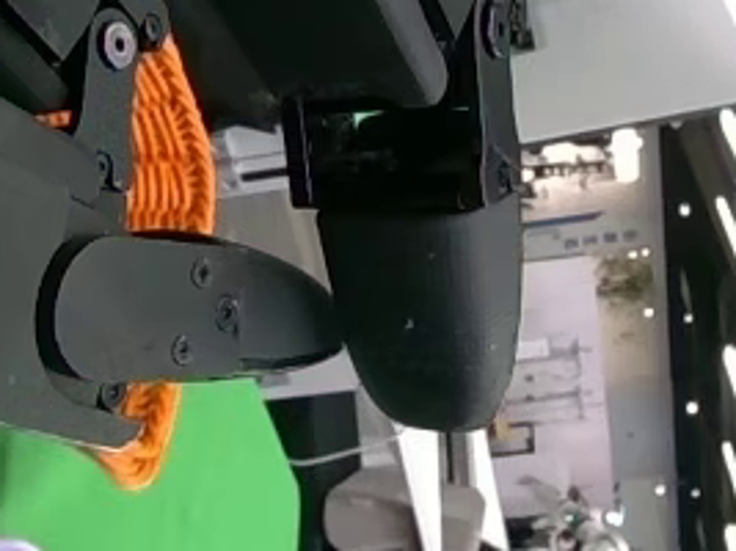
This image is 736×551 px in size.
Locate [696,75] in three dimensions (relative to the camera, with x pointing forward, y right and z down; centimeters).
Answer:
(137.7, 42.7, -26.0)

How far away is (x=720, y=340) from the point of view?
20.113ft

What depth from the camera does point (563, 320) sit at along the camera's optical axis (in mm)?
6003

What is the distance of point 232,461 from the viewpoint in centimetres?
75.4

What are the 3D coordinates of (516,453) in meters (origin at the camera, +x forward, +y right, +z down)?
(6.533, 0.883, 1.038)

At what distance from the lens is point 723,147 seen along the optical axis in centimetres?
588.9

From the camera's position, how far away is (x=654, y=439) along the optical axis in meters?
6.465

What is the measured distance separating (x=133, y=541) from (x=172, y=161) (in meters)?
0.208

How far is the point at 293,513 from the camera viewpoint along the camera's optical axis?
898mm

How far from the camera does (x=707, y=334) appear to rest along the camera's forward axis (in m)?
6.152

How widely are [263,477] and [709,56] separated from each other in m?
0.897

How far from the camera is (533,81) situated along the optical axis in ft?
4.745

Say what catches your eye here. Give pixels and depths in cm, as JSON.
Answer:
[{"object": "basket", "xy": [166, 141], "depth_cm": 48.6}]
